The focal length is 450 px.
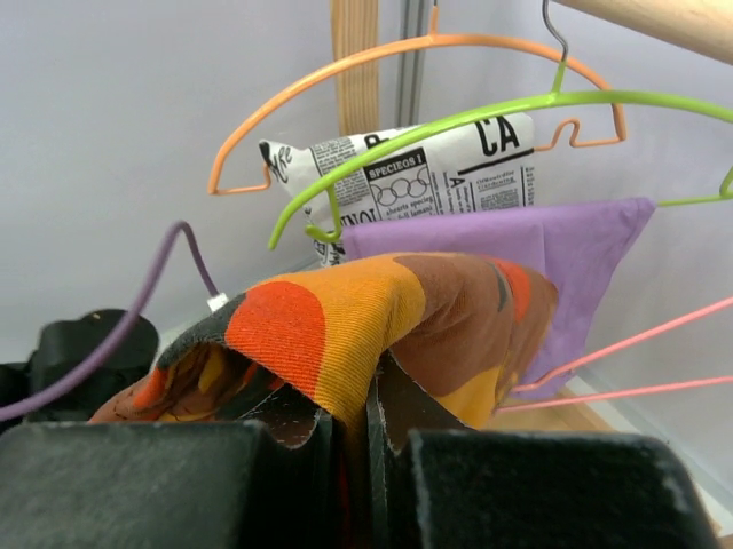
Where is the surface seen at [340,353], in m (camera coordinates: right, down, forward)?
(-0.005, 0.015, 0.091)

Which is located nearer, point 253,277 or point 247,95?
point 247,95

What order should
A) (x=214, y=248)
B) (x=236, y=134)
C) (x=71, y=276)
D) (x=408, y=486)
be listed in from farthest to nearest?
(x=214, y=248)
(x=71, y=276)
(x=236, y=134)
(x=408, y=486)

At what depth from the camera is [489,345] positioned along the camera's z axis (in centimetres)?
19.7

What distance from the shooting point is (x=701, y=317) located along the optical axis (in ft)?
1.723

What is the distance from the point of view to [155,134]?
58.1cm

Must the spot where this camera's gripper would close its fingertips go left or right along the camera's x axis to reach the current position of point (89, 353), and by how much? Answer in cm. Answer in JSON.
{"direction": "left", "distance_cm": 17.8}

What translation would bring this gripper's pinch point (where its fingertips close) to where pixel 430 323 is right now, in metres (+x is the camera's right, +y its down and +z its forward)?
(0.025, -0.005, 0.001)

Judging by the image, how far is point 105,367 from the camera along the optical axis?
295mm

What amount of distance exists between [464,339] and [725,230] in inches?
17.72

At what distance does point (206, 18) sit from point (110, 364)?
0.434 metres

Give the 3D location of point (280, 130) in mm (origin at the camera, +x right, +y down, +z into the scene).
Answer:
(-133, -227, 689)

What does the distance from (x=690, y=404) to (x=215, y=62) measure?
0.767 meters

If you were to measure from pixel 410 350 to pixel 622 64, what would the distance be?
0.481 metres

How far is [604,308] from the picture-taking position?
2.114 feet

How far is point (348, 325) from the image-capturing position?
97 mm

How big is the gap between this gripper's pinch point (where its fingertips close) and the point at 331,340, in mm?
57

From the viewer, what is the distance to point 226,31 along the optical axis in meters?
0.550

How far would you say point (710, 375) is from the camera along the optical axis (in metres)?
0.550

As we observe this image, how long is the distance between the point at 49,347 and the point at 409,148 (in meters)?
0.320

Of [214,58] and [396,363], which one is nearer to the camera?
[396,363]

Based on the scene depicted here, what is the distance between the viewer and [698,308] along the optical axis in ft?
1.723

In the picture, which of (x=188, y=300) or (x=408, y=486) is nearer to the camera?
(x=408, y=486)

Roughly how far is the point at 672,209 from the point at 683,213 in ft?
0.037

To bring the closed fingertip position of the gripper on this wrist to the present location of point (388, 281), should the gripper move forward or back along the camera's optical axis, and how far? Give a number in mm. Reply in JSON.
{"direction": "back", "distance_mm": 34}

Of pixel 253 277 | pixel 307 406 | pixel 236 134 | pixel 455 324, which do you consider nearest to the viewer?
pixel 307 406

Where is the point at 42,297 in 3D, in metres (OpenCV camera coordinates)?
(-0.462, 0.028, 0.634)
